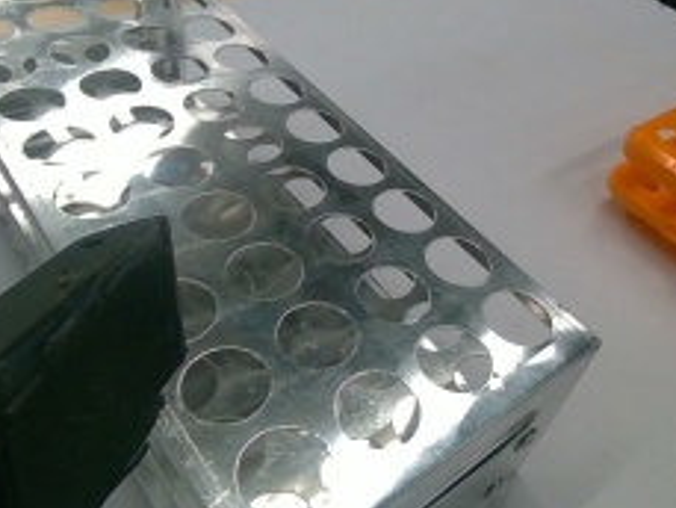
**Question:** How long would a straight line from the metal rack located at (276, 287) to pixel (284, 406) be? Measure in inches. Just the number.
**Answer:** 1.3

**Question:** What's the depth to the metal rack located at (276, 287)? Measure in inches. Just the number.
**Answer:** 6.4

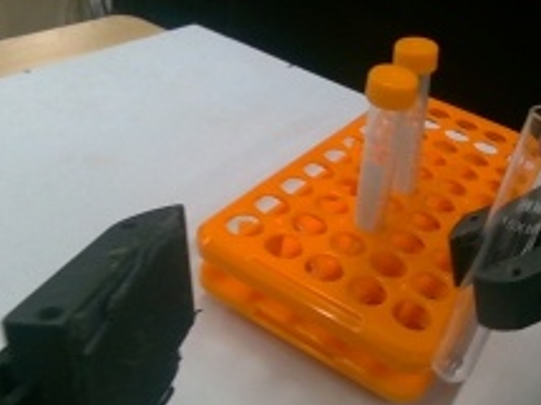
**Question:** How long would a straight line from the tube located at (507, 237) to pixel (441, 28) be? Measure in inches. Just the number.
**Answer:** 39.8

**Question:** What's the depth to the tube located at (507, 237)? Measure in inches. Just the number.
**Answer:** 5.7

